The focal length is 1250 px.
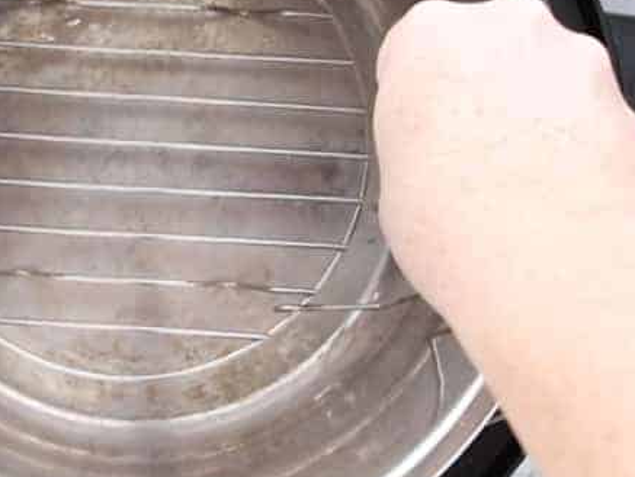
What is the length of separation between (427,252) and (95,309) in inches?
9.4

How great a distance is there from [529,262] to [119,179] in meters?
0.28

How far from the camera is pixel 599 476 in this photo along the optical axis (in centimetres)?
31

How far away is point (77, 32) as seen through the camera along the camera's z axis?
0.57m

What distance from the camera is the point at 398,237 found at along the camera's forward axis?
401 millimetres

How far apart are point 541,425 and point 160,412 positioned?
0.94 ft

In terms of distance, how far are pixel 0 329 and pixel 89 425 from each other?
0.06m

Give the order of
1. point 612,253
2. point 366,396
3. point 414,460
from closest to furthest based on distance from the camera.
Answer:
point 612,253, point 414,460, point 366,396

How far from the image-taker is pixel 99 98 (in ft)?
1.89

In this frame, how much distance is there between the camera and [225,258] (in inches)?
22.8

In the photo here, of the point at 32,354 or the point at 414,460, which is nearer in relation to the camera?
the point at 414,460

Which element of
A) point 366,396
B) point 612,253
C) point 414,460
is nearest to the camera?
point 612,253

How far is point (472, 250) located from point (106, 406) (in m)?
0.27

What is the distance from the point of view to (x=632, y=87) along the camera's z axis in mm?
492

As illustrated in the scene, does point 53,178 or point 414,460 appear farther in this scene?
point 53,178

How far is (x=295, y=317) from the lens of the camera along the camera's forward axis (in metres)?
0.58

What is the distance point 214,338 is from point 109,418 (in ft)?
0.20

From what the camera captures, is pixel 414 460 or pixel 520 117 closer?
pixel 520 117

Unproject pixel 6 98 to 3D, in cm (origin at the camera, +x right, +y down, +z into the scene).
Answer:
(-14, -6, 57)

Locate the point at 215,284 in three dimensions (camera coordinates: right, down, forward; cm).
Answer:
(-4, 2, 55)

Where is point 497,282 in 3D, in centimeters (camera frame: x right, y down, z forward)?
(5, 1, 34)

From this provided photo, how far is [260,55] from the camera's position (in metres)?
0.58

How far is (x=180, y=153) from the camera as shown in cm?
58
